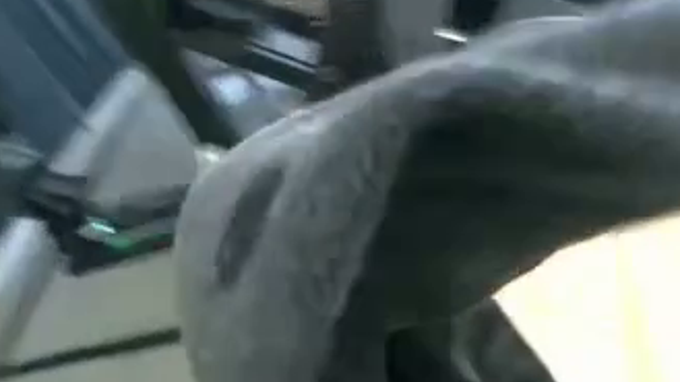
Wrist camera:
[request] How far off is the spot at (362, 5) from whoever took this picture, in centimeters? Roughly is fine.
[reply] roughly 19cm
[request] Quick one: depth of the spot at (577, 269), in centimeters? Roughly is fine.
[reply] roughly 49cm
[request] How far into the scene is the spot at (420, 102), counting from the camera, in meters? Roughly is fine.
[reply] roughly 0.07m
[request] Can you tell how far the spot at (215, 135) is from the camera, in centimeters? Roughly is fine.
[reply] roughly 63cm
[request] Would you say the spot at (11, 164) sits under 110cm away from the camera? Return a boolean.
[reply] true
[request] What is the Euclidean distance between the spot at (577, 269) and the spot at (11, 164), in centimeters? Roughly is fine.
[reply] roughly 57cm
